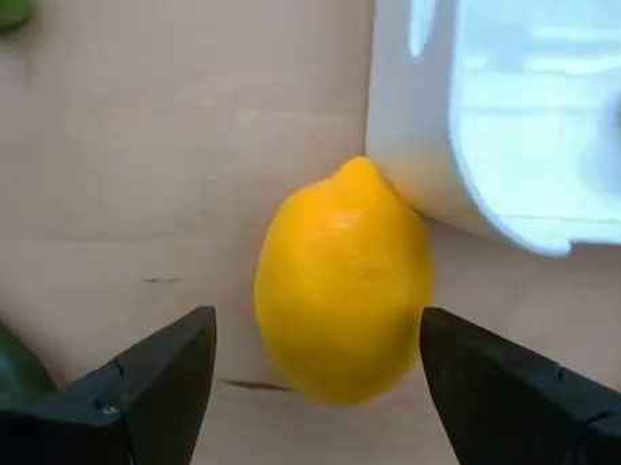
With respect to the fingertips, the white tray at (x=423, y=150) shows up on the right side of the frame.
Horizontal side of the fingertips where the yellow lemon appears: right
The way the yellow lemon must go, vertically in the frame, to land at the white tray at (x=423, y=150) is up.
